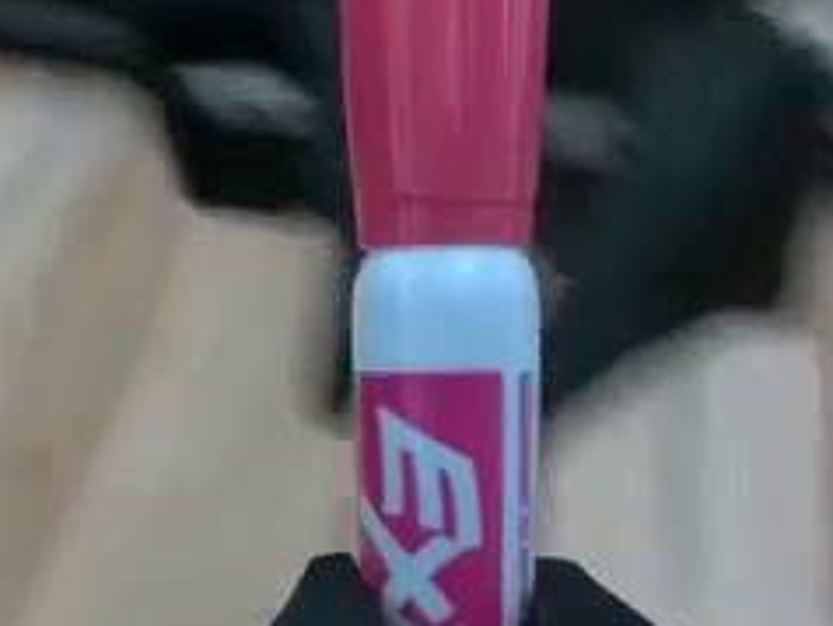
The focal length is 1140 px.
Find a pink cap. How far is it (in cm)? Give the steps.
Location: (446, 113)
Endpoints: (346, 83), (541, 78)
Size in pixels = √((541 - 346)² + (83 - 78)²) = 195 px
Real size ≈ 1.6 cm
Depth = focal length × real size / size in pixels = 1140 × 1.6 / 195 = 9.4 cm
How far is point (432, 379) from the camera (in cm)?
9.1
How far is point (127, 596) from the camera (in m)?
0.381
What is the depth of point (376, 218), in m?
0.096
